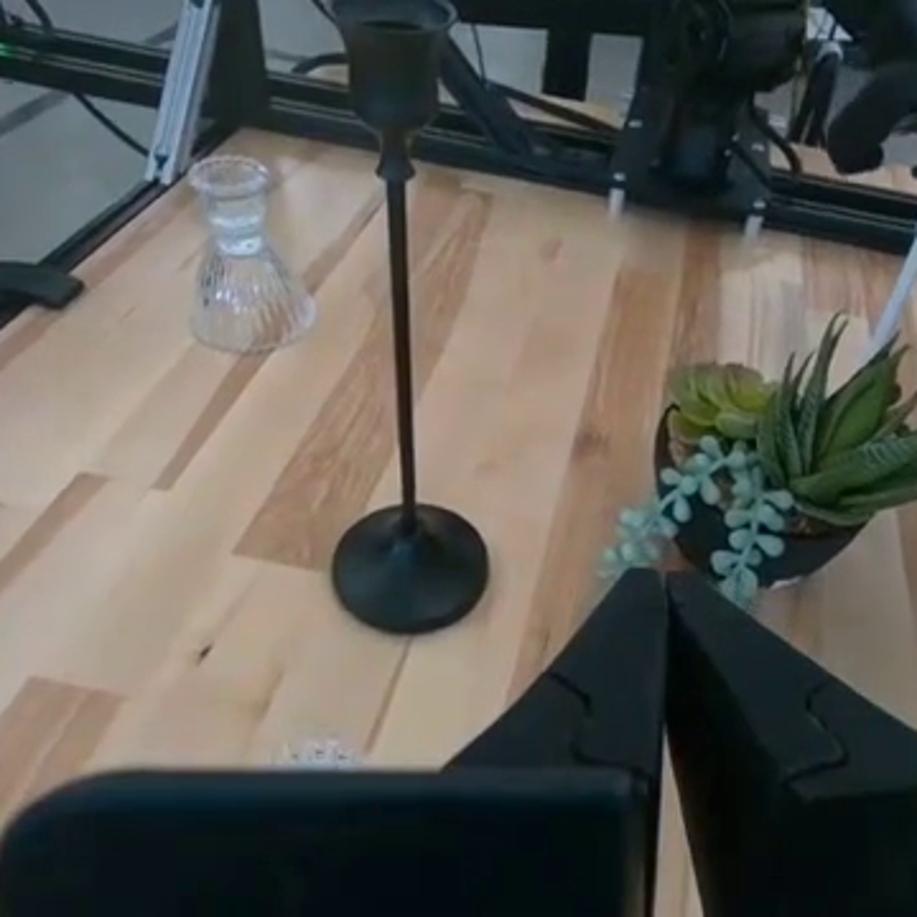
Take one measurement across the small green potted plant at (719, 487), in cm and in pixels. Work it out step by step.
Real span ≈ 14.2 cm
Edge pixels: (602, 565), (898, 370)
Span in pixels = √((898 - 602)² + (565 - 370)²) = 354 px
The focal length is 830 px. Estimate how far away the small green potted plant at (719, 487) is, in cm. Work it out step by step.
Distance = focal length × real span / span in pixels = 830 × 14.2 / 354 = 33.3 cm
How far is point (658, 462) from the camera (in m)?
0.365
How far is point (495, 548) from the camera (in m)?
0.381
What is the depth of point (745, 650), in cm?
8.0
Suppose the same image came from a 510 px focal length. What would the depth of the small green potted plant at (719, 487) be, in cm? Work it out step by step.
Distance = focal length × real span / span in pixels = 510 × 14.2 / 354 = 20.5 cm
